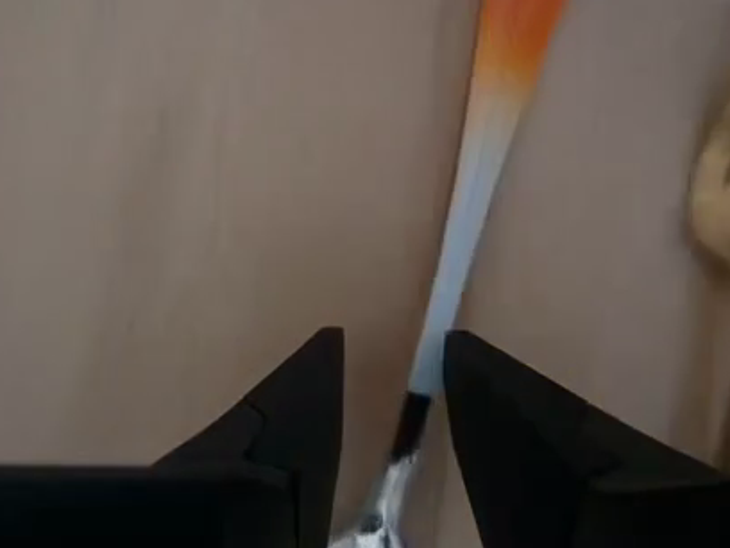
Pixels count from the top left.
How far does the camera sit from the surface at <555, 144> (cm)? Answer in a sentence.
Looking through the camera, the surface at <555, 144> is about 12.2 cm away.
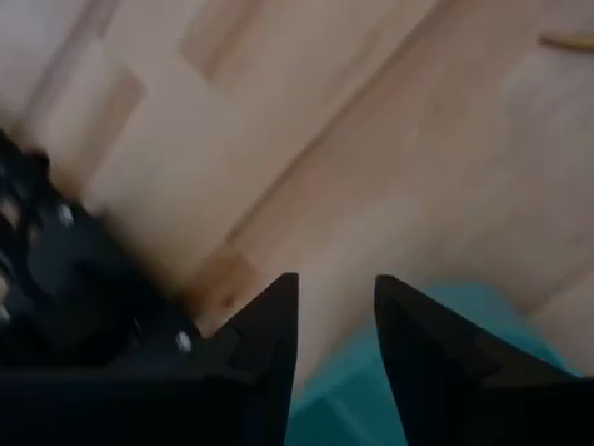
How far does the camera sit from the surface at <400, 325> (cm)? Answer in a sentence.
Looking through the camera, the surface at <400, 325> is about 8.5 cm away.
